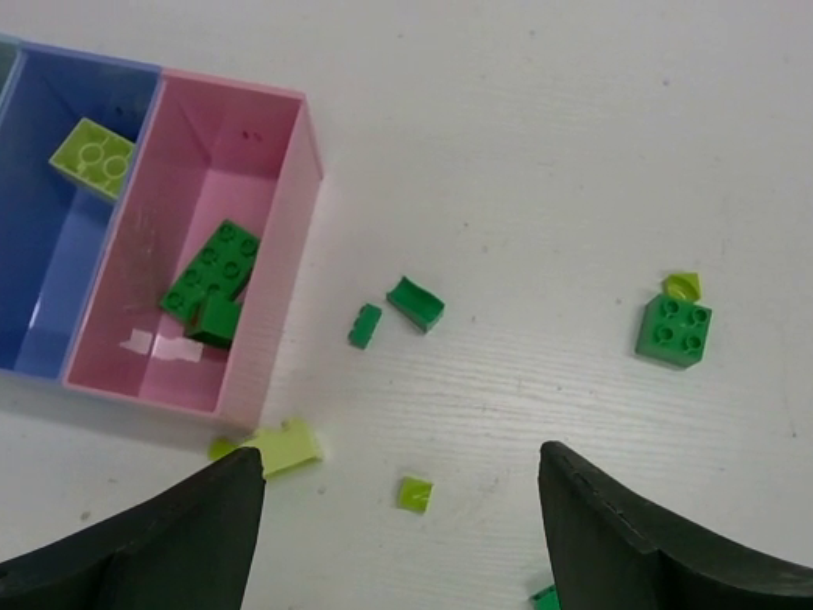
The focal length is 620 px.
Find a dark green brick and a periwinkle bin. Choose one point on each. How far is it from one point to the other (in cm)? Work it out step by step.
Dark green brick: pixel (675, 329), depth: about 34.1 cm
Periwinkle bin: pixel (38, 249), depth: about 34.6 cm
Difference in the image plane: about 36.2 cm
Depth difference = 34.6 - 34.1 = 0.5 cm
Total distance = sqrt(difference in the image plane^2 + depth difference^2) = sqrt(36.2^2 + 0.5^2) = 36.2 cm
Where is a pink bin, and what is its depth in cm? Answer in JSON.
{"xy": [271, 249], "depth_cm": 30.1}
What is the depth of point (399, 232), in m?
0.370
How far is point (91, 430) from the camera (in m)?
0.344
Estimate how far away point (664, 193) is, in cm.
37.8
